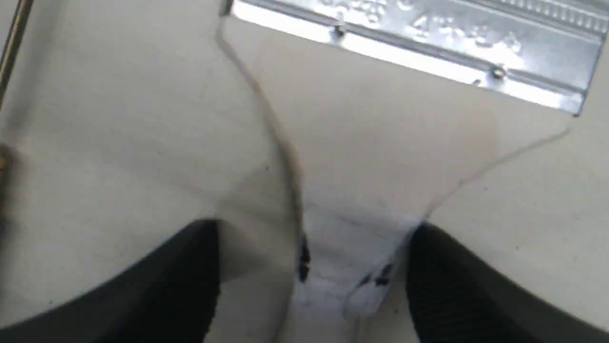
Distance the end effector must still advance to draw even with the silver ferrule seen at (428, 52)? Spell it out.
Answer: One centimetre
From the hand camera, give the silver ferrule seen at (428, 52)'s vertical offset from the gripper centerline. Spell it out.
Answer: Five centimetres up
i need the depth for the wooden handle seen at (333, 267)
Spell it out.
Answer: Twelve centimetres
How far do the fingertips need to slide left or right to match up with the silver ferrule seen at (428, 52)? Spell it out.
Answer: Three centimetres right
